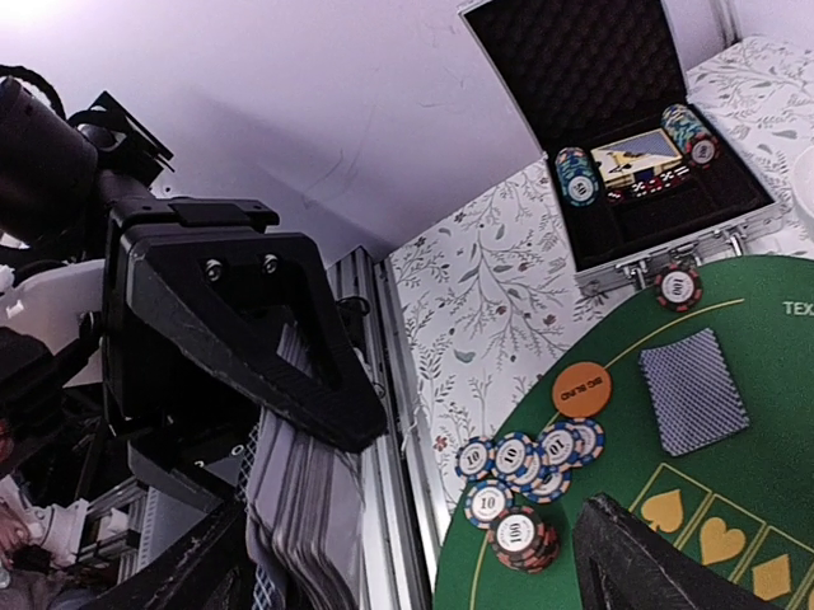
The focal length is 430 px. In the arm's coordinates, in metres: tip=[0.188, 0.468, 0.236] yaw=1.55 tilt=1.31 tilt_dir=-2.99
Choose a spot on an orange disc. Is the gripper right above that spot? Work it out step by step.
Orange disc: at (583, 386)
Spot straight below the gripper: (597, 591)
Error right in the image ≈ 0.026 m, after correcting for the viewing angle (in raw pixels, the point is left of the landing spot)
Error up in the image ≈ 0.154 m
Image right, in the arm's axes = (cos(yaw), sin(yaw)) = (cos(1.55), sin(1.55)) = (0.021, 1.000)
Image up, in the arm's axes = (-sin(yaw), cos(yaw)) = (-1.000, 0.021)
Move = error right × image right + error up × image up = 0.026 × (0.021, 1.000) + 0.154 × (-1.000, 0.021) = (-0.153, 0.029) m
New position = tip + move = (0.188, 0.468) + (-0.153, 0.029) = (0.035, 0.497) m
Length of the move = √((-0.153)² + 0.029²) = 0.156 m
Lined up (within 0.02 m)? 0.156 ≥ 0.02, so no
